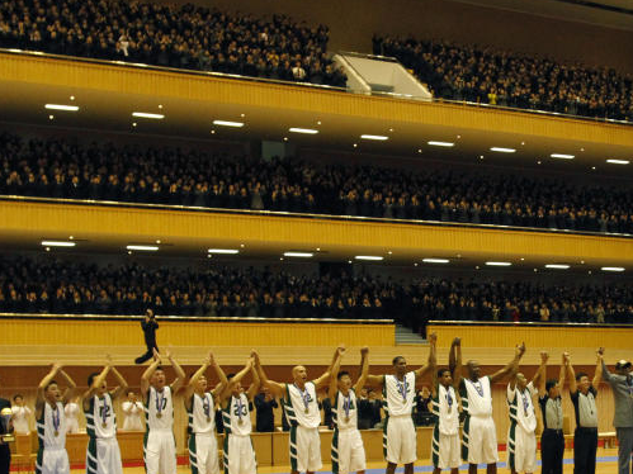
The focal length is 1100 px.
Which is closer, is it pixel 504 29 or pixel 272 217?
pixel 272 217

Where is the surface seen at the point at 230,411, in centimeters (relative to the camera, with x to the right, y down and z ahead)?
(-115, 234, 1477)

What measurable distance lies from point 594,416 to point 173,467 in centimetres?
615

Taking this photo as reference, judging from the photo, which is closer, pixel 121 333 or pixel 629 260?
pixel 121 333

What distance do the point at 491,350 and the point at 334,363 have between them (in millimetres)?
18980

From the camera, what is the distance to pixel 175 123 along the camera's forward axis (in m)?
34.5

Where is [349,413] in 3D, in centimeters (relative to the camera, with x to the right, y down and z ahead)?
(45, 244, 1503)

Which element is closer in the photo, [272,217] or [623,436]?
[623,436]

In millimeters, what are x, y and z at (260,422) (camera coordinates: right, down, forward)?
(-1276, 4268, 25248)

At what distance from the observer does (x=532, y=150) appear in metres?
38.1

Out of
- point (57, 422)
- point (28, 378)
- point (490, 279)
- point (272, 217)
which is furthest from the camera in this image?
point (490, 279)

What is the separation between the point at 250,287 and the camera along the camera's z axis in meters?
32.2

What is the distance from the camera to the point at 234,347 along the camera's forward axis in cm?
3023

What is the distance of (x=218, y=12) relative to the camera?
3690cm

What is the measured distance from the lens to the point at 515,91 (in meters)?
36.6

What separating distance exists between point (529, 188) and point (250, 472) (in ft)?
86.2

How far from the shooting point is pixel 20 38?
30.2 metres

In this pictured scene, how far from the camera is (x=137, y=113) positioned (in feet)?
109

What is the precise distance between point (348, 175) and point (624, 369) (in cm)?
2070

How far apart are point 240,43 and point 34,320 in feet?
36.2

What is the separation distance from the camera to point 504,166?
41.5 m

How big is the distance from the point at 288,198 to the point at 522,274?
38.8 ft

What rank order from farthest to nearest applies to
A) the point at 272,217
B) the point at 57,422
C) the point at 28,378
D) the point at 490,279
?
1. the point at 490,279
2. the point at 272,217
3. the point at 28,378
4. the point at 57,422
